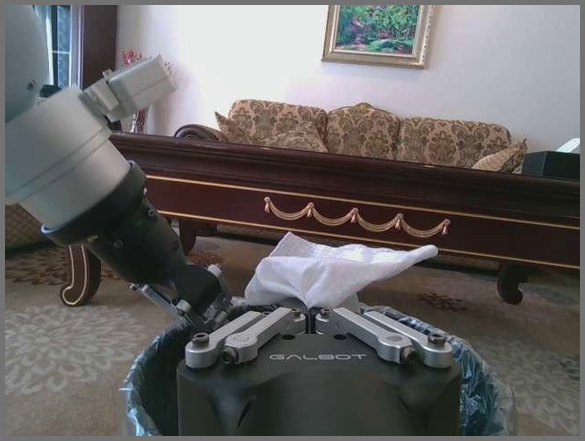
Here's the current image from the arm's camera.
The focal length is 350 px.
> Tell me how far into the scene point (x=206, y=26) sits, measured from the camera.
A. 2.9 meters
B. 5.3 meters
A.
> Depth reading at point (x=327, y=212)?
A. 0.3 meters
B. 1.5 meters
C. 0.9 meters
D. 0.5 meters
C.
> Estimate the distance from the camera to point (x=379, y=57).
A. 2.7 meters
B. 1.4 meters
A.
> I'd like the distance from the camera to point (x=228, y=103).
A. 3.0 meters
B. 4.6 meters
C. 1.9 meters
A.
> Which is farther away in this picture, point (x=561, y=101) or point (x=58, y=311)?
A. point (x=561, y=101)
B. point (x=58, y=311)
A.
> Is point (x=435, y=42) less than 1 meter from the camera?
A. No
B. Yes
A.
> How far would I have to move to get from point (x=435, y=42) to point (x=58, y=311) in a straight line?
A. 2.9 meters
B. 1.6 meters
A.
